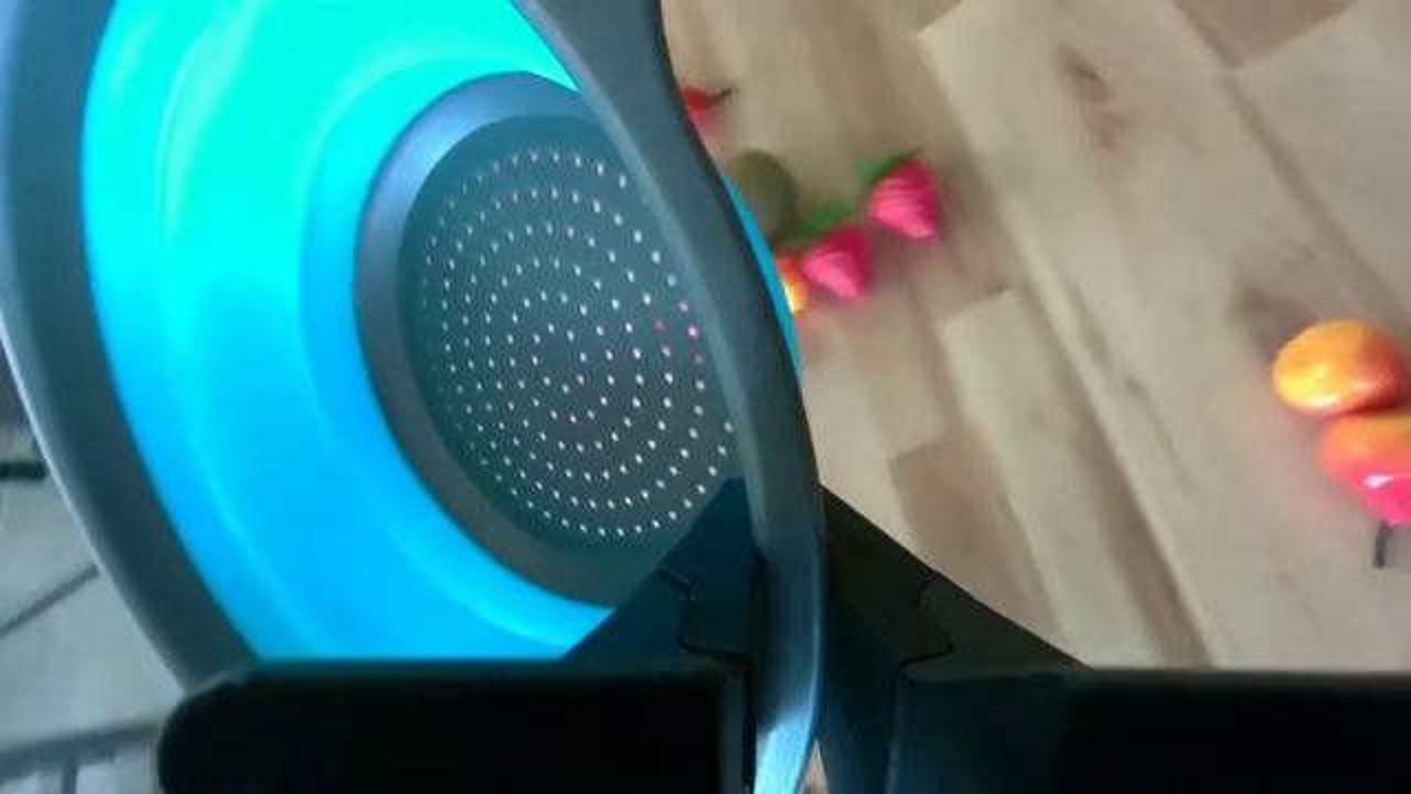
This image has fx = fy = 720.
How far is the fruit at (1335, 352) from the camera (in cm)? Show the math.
True span: about 3.0 cm
Edge pixels: (1329, 321), (1348, 411)
Apparent span = sqrt((1348 - 1329)^2 + (411 - 321)^2) = 92 px
Depth = focal length * true span / apparent span = 720 * 3.0 / 92 = 23.5 cm
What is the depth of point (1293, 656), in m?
0.238
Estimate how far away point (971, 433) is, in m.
0.311
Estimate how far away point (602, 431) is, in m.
0.150
